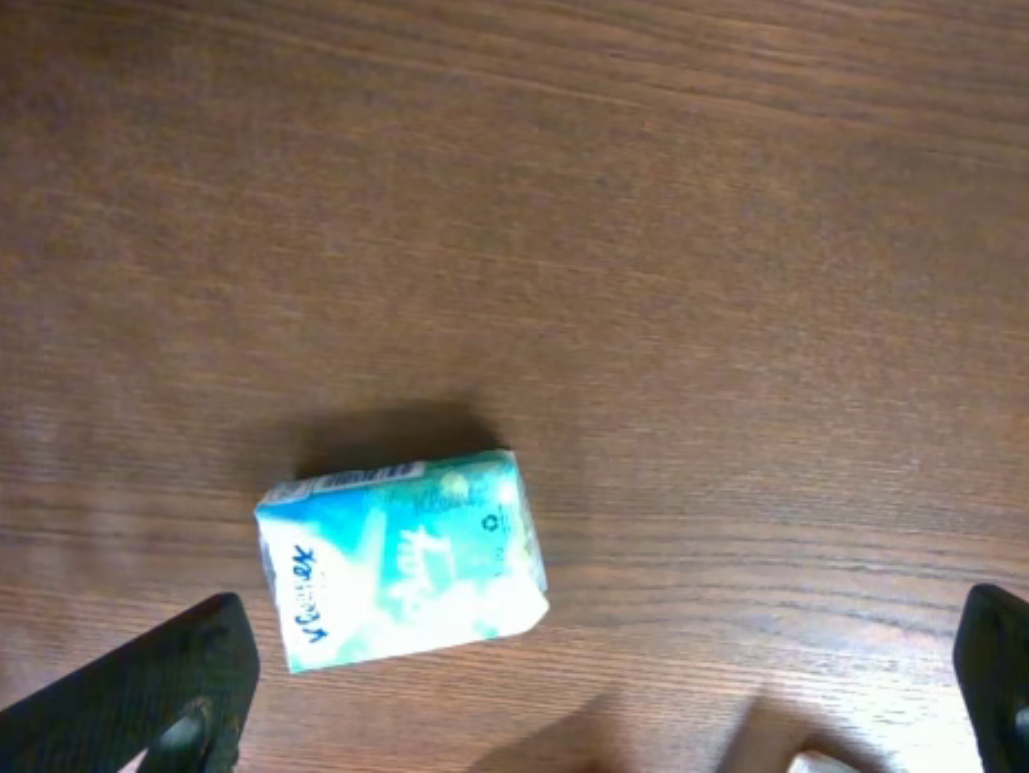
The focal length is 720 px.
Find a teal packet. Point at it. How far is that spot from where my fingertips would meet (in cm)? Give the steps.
Where the fingertips would meet: at (605, 630), depth: about 9.5 cm
Teal packet: at (400, 551), depth: about 20.1 cm
Ahead = object depth - fingertip depth = 20.1 - 9.5 = 10.6 cm
Right of the fingertips: about -5.8 cm
Down from the fingertips: about 1.5 cm
Distance = sqrt(ahead^2 + right^2 + down^2) = sqrt(10.6^2 + (-5.8)^2 + 1.5^2) = 12.2 cm
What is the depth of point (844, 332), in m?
0.235
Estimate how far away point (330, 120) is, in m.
0.217
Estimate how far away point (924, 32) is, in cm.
22.8
